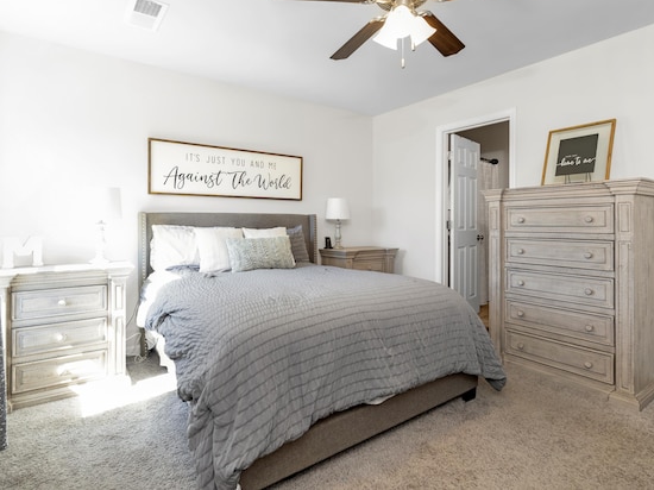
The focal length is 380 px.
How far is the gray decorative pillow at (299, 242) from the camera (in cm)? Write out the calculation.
Opposite edges: (293, 226), (303, 263)
Physical size ≈ 36.0 cm
Apparent size = √((303 − 293)² + (263 − 226)²) = 38 px
Depth = focal length × physical size / apparent size = 380 × 36.0 / 38 = 360.0 cm
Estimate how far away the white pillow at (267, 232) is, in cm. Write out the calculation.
Opposite edges: (243, 233), (287, 232)
Physical size ≈ 39.2 cm
Apparent size = √((287 − 243)² + (233 − 232)²) = 44 px
Depth = focal length × physical size / apparent size = 380 × 39.2 / 44 = 338.5 cm
